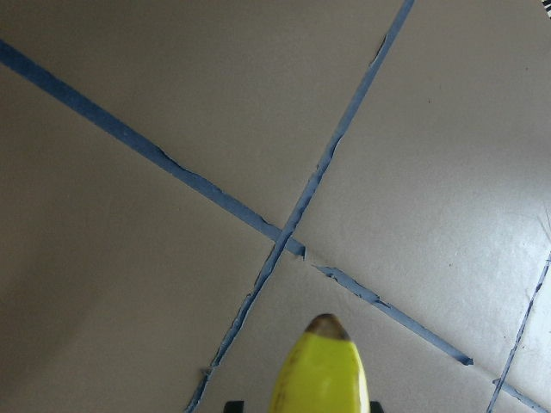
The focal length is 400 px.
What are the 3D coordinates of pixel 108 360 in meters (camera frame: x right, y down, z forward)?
(-0.103, 0.093, 0.246)

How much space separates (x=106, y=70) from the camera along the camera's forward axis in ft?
0.750

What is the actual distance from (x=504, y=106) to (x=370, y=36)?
211 mm

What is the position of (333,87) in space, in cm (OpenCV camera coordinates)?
(4.5, -9.6, 31.5)

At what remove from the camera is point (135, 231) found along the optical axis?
0.247m

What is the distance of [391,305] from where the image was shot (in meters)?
0.379

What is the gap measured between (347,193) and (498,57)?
0.249 m

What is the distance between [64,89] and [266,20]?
141 mm

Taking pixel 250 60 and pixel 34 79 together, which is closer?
pixel 34 79

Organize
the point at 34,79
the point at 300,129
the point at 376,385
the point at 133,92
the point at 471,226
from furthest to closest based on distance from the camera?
the point at 471,226
the point at 376,385
the point at 300,129
the point at 133,92
the point at 34,79

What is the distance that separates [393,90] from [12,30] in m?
0.279

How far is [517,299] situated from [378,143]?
0.317m

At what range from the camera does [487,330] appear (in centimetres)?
47.3

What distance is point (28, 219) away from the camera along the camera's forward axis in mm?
216

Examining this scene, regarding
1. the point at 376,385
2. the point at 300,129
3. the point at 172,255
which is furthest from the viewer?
the point at 376,385

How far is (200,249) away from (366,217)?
0.153 metres

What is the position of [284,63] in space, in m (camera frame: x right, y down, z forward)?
(0.006, -0.105, 0.289)

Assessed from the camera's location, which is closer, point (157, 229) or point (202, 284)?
point (157, 229)

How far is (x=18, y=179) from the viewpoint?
0.695 ft

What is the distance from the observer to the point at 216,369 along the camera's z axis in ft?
0.941

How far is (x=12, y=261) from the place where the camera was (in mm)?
214

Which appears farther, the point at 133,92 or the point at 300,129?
the point at 300,129

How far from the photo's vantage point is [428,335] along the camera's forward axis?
1.359 ft
